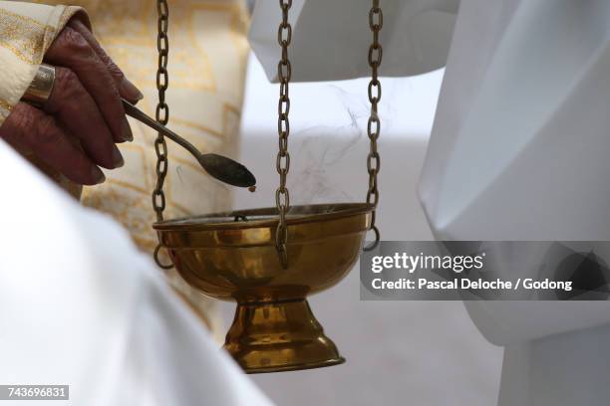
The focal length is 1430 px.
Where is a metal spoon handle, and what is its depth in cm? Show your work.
Pixel: (158, 127)
Endpoints: (122, 100), (200, 154)
Size in pixels = sqrt((200 - 122)**2 + (154 - 100)**2) = 95 px
Physical size ~ 5.2 cm
Depth = focal length * physical size / size in pixels = 1430 * 5.2 / 95 = 78.3 cm
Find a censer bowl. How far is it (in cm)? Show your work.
Pixel: (265, 279)
Endpoints: (153, 225), (325, 289)
Size in pixels = sqrt((325 - 153)**2 + (289 - 225)**2) = 184 px
Physical size ~ 9.6 cm
Depth = focal length * physical size / size in pixels = 1430 * 9.6 / 184 = 74.6 cm
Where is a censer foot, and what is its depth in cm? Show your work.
Pixel: (279, 338)
Endpoints: (228, 331), (336, 346)
Size in pixels = sqrt((336 - 228)**2 + (346 - 331)**2) = 109 px
Physical size ~ 5.8 cm
Depth = focal length * physical size / size in pixels = 1430 * 5.8 / 109 = 76.1 cm
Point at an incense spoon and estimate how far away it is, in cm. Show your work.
Pixel: (204, 159)
Endpoints: (123, 105), (254, 186)
Size in pixels = sqrt((254 - 123)**2 + (186 - 105)**2) = 154 px
Physical size ~ 8.5 cm
Depth = focal length * physical size / size in pixels = 1430 * 8.5 / 154 = 78.9 cm
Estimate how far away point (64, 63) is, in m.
0.766
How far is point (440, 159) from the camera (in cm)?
78.8
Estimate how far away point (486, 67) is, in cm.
77.2
